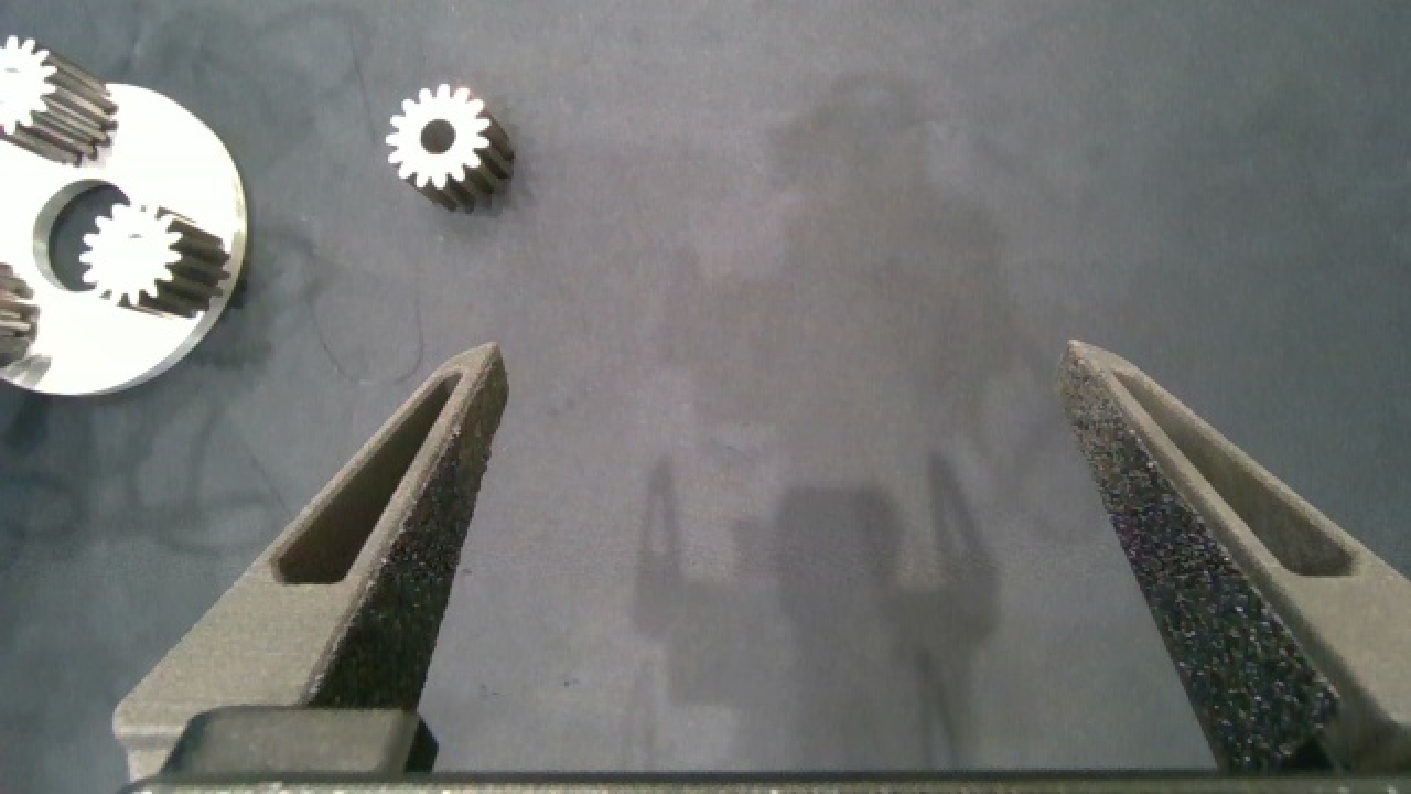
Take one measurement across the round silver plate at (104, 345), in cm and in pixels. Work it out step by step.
Actual size ≈ 13.0 cm
Opposite edges: (123, 87), (123, 387)
Size in the image = 387 − 87 = 300 px
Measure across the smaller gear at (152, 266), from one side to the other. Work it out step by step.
Actual size ≈ 4.1 cm
Opposite edges: (145, 310), (163, 210)
Size in the image = √((163 − 145)² + (310 − 210)²) = 102 px
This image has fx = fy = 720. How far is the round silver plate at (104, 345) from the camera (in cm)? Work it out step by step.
Depth = focal length × actual size / size in the image = 720 × 13.0 / 300 = 31.2 cm
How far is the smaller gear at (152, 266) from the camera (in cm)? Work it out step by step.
Depth = focal length × actual size / size in the image = 720 × 4.1 / 102 = 28.9 cm
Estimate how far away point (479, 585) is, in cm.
28.0
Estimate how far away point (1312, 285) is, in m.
0.260
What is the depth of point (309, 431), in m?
0.294
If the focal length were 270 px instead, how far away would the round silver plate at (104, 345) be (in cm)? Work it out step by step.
Depth = focal length × actual size / size in the image = 270 × 13.0 / 300 = 11.7 cm
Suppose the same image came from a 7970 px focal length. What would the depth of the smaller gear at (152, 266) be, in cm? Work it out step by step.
Depth = focal length × actual size / size in the image = 7970 × 4.1 / 102 = 320.4 cm
